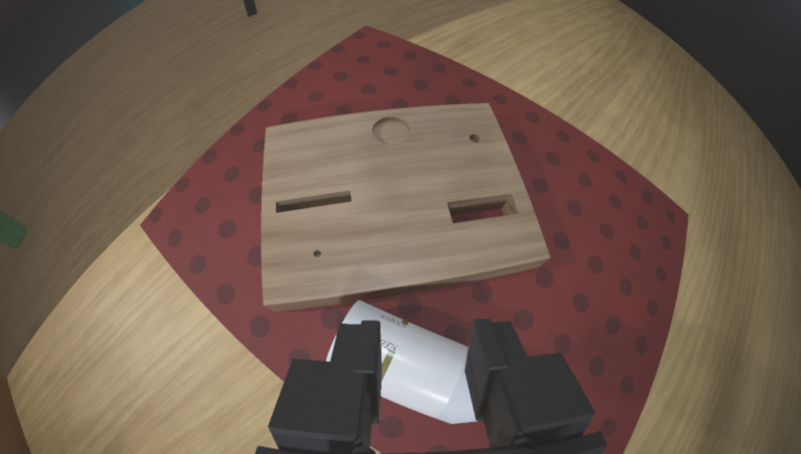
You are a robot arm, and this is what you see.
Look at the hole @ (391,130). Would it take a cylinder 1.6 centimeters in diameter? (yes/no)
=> yes
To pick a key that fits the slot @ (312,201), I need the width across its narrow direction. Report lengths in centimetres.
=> 0.9 centimeters
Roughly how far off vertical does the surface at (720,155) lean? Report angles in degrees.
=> 90°
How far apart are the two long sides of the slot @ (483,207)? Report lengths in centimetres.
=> 1.6 centimeters
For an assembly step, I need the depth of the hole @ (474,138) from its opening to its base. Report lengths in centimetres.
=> 0.7 centimeters
